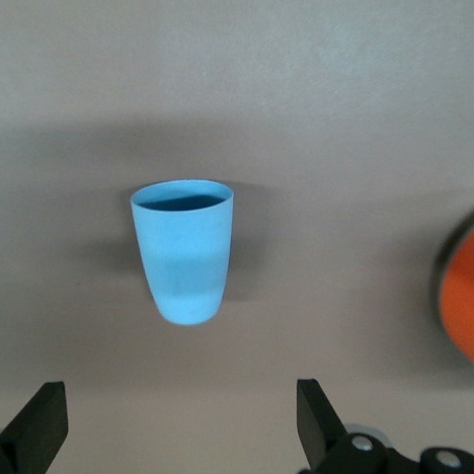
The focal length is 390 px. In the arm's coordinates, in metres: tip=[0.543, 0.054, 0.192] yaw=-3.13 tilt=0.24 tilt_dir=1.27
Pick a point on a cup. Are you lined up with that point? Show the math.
Cup: at (182, 250)
Going straight down, the gripper lands at: (204, 266)
Error right in the picture ≈ -0.015 m
Error up in the picture ≈ 0.014 m
Picture right, in the arm's axes = (cos(yaw), sin(yaw)) = (cos(-3.13), sin(-3.13)) = (-1.000, -0.012)
Picture up, in the arm's axes = (-sin(yaw), cos(yaw)) = (0.012, -1.000)
Move = error right * picture right + error up * picture up = -0.015 * (-1.000, -0.012) + 0.014 * (0.012, -1.000) = (0.015, -0.014) m
Goal = tip + move = (0.543, 0.054) + (0.015, -0.014) = (0.558, 0.040) m
Length of the move = sqrt(0.015^2 + (-0.014)^2) = 0.021 m
Lined up (within 0.02 m)? 0.021 >= 0.02, so no
